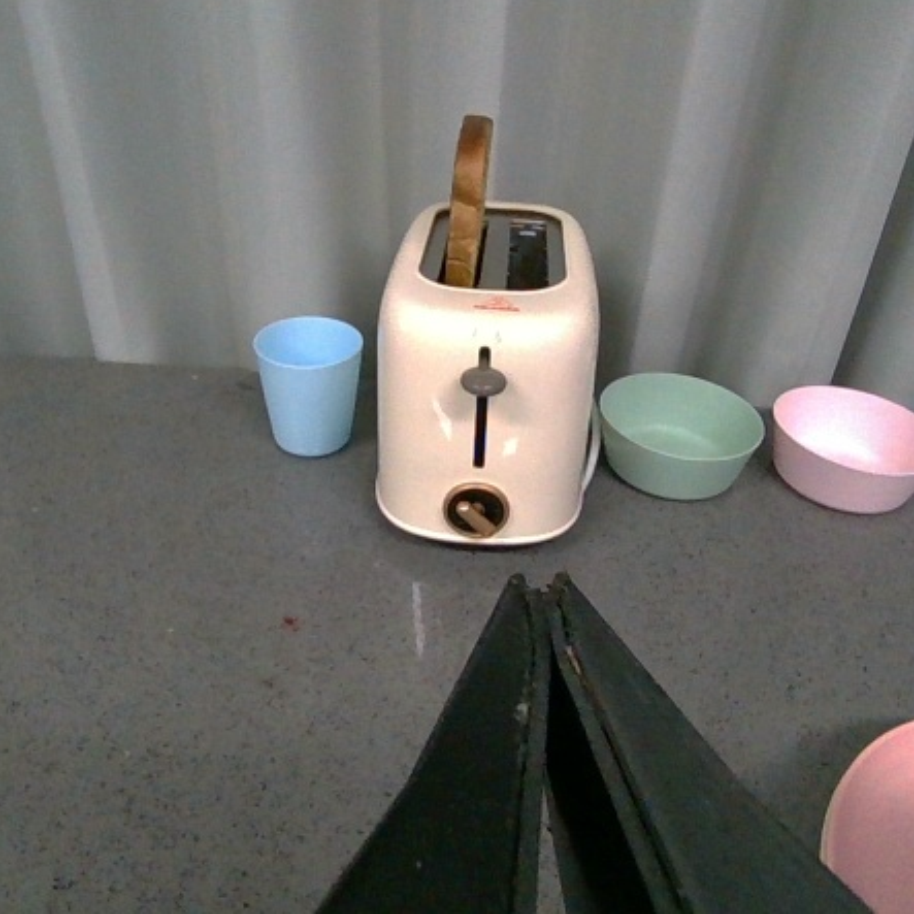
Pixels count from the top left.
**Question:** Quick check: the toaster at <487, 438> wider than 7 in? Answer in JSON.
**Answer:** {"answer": false}

